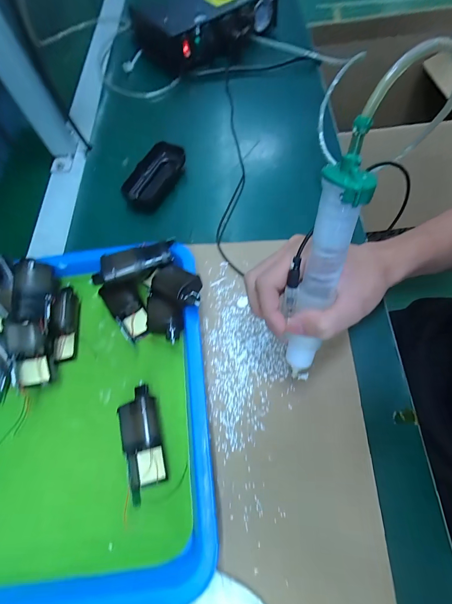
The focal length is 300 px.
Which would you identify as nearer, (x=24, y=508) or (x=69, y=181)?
(x=24, y=508)

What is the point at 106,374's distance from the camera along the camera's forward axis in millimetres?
316

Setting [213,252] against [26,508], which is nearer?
[26,508]

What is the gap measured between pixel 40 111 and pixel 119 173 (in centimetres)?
12.3

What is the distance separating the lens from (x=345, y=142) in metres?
0.60

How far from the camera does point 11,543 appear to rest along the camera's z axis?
25.3 cm

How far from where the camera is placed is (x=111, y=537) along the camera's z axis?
0.25m

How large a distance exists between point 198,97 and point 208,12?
15.2 centimetres

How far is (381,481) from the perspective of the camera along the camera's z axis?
0.28 m

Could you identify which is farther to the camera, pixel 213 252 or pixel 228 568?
pixel 213 252

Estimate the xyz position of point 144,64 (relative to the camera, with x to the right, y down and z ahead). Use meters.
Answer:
(-0.153, -0.443, 0.564)

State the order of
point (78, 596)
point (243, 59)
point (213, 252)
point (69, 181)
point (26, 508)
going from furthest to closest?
point (243, 59) → point (69, 181) → point (213, 252) → point (26, 508) → point (78, 596)

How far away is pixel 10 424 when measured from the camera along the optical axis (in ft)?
0.97

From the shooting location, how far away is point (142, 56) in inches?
22.12

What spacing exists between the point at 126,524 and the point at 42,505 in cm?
8.1

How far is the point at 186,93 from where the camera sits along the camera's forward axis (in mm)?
535

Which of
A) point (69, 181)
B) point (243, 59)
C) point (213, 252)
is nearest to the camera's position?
point (213, 252)

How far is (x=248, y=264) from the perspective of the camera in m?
0.37

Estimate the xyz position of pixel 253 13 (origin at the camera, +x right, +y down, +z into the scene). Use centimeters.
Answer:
(5.0, -52.1, 54.4)

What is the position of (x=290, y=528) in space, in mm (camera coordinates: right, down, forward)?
(56, 194, 250)

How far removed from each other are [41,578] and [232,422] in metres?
0.20

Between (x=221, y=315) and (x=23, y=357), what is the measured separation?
0.680 feet

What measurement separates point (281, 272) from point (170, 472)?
0.20m
